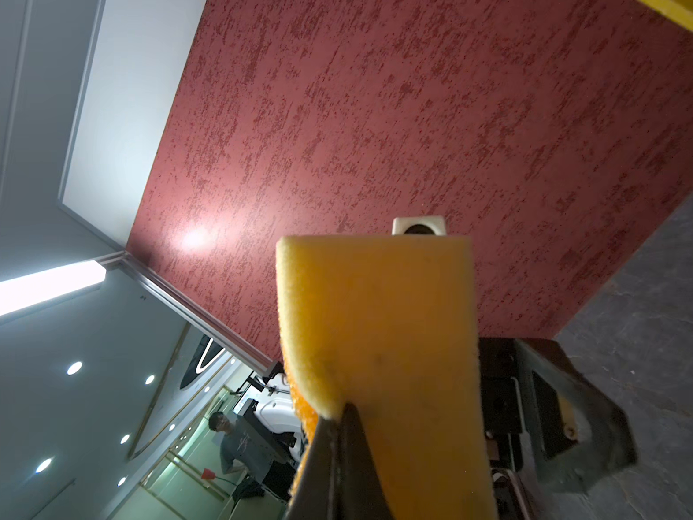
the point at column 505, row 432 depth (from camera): 6.8 in
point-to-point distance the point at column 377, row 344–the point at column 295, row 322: 1.0 in
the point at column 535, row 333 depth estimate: 25.1 in
